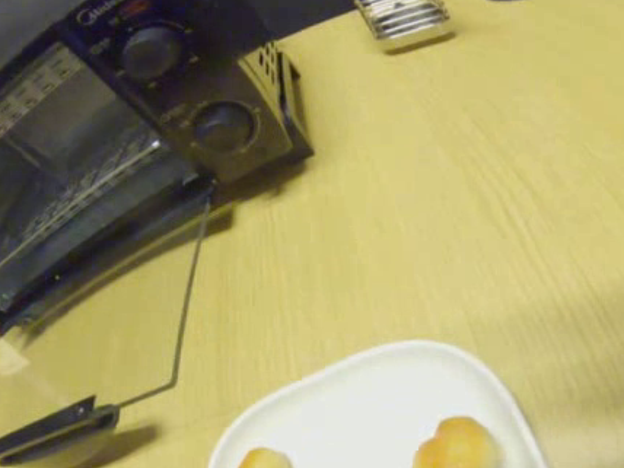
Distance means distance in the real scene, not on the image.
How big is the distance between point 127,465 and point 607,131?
348mm

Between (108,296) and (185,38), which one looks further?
(108,296)

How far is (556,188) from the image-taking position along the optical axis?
21.5cm

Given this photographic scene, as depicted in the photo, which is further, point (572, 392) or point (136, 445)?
point (136, 445)

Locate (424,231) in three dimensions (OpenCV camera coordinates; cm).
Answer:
(5.7, -0.3, 23.4)

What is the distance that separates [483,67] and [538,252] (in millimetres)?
218

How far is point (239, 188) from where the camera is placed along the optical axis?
1.153ft

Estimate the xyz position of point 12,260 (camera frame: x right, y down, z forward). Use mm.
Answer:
(-260, 5, 345)

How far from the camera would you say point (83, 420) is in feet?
0.61

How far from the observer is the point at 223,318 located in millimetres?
258

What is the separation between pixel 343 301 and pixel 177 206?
0.520 feet

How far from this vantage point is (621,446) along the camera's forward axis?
0.384ft

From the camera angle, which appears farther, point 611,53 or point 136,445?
point 611,53

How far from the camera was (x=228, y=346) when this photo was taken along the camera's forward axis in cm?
24.0

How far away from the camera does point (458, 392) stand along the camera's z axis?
0.514ft

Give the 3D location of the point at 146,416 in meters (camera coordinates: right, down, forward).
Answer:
(-0.097, 0.109, 0.233)

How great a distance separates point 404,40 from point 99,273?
349 mm

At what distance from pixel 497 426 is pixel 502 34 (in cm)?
38.6

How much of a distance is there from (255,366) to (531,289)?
0.448 feet

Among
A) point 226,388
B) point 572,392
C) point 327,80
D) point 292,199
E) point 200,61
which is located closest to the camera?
point 572,392

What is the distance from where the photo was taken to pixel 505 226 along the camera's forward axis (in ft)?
0.70

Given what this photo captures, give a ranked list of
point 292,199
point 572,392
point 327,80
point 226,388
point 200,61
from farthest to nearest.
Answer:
point 327,80 → point 292,199 → point 200,61 → point 226,388 → point 572,392

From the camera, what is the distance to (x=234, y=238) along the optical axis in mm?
309
